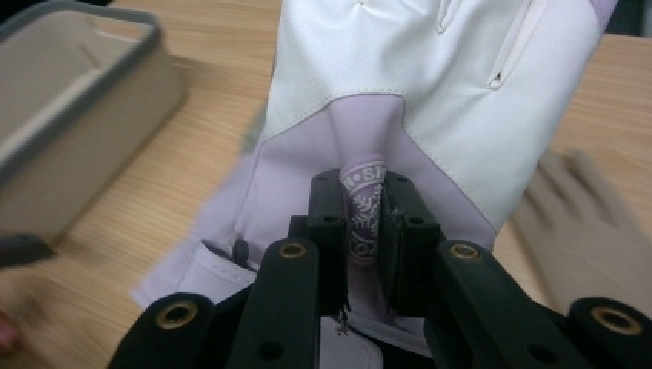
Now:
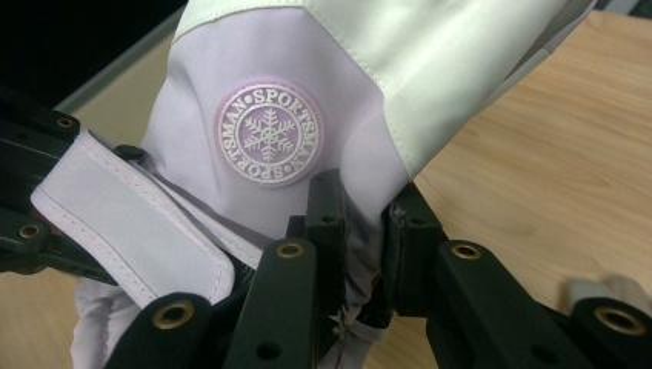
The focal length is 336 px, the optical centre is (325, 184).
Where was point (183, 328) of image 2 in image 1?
on the gripper
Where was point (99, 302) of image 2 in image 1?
out of view
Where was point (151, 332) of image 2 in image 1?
on the gripper
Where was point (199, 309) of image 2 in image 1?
on the gripper
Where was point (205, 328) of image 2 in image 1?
on the gripper
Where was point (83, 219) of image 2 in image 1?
out of view
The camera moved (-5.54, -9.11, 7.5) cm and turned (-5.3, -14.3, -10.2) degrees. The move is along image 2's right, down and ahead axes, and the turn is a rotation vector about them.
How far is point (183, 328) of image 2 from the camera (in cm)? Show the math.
Match in image 1: it moves with the camera, so can't triangulate
Depth by eye ≈ 5.3 cm
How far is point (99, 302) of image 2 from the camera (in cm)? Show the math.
Match in image 1: out of view, so can't triangulate
Depth by eye ≈ 12.1 cm
